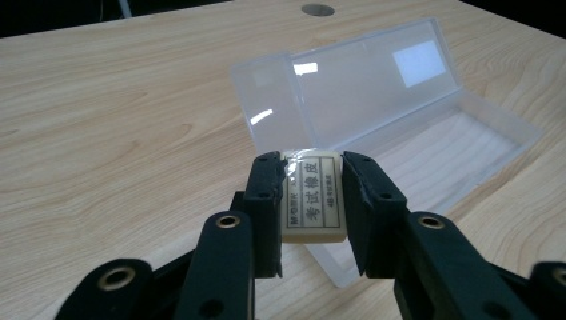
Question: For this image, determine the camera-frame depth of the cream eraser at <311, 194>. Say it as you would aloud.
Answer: ten centimetres

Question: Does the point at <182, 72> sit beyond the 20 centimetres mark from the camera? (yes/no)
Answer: yes

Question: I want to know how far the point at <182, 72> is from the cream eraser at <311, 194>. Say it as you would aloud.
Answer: twenty-four centimetres

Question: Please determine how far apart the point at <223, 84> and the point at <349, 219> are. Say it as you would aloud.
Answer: twenty-two centimetres

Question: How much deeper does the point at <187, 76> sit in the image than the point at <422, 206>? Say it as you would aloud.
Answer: nine centimetres

